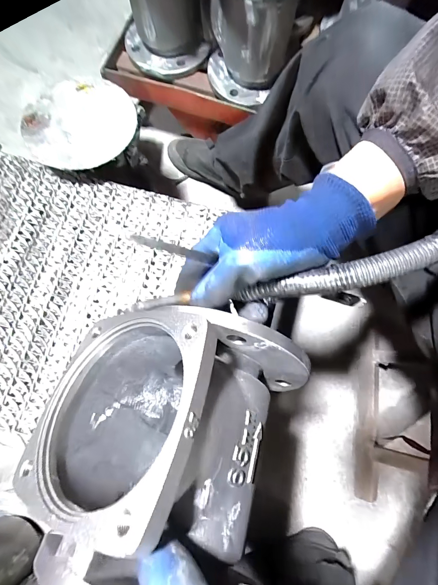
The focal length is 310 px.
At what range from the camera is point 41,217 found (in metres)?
0.470

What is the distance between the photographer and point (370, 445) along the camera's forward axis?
1.772ft

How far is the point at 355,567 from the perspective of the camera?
1.699 ft

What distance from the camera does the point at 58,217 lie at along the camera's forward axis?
469 mm

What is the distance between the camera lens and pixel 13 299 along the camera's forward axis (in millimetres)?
436

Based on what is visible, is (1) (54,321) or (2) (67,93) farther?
(2) (67,93)

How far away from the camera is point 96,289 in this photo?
0.440 metres

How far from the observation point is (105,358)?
289 mm

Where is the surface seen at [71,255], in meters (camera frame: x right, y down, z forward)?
(-0.216, -0.054, 0.455)

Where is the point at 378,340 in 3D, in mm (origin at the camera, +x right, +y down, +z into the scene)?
(305, 91, 593)

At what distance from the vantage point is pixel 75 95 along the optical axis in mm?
475

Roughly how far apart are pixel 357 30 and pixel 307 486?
0.637 meters

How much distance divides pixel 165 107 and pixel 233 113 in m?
0.150

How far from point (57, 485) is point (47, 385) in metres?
0.217

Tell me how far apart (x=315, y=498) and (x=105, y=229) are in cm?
57.3

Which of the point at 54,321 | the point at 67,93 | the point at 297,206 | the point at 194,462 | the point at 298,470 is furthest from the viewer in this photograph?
the point at 298,470

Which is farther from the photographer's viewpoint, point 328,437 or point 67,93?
point 328,437

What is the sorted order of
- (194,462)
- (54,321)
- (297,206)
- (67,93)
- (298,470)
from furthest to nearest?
(298,470)
(67,93)
(54,321)
(297,206)
(194,462)

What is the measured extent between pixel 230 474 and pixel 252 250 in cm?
16.3

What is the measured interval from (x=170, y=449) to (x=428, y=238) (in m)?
0.227

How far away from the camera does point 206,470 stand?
207 mm

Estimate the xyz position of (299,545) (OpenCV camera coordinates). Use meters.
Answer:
(0.123, 0.389, 0.477)

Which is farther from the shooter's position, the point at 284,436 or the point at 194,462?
the point at 284,436
